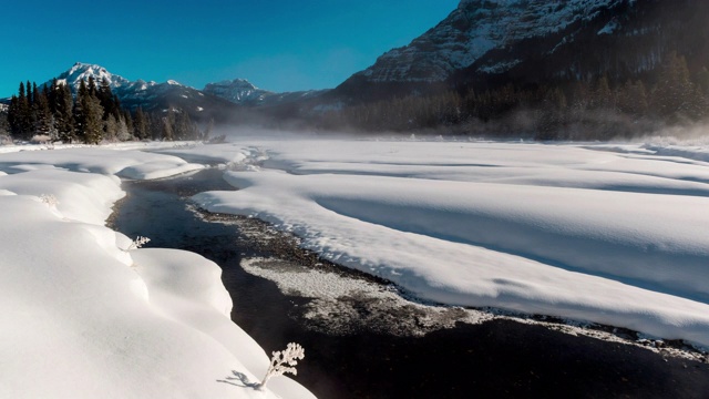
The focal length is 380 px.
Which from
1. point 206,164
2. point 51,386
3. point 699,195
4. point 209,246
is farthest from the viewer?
point 206,164

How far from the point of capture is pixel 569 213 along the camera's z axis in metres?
14.8

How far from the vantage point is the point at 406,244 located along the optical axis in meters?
14.6

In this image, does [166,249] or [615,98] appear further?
[615,98]

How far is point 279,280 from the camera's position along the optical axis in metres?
12.2

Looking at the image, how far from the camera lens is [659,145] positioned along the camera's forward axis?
4569cm

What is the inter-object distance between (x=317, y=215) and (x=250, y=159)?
36912 millimetres

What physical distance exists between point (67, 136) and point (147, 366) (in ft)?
257

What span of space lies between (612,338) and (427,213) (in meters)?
8.99

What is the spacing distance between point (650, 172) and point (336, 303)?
24516 millimetres

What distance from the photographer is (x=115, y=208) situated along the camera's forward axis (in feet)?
71.7

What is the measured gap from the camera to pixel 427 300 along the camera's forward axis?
10914 mm

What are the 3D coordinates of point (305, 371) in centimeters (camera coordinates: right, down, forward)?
(-100, 348, 774)

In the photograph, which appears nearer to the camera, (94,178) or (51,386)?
(51,386)

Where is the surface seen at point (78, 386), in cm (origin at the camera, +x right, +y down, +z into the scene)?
(-304, 205, 421)

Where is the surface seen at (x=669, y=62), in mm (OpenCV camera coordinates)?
(55572, -24124, 67562)

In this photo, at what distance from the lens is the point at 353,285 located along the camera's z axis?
11844 mm

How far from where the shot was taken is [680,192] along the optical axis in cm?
1928

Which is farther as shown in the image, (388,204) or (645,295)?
(388,204)

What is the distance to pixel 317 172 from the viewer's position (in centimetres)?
3275

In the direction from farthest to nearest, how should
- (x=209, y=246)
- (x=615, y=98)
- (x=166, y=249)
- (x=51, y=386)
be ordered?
(x=615, y=98), (x=209, y=246), (x=166, y=249), (x=51, y=386)

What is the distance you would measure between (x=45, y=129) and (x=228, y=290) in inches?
3095

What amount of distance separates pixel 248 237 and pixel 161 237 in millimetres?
3777
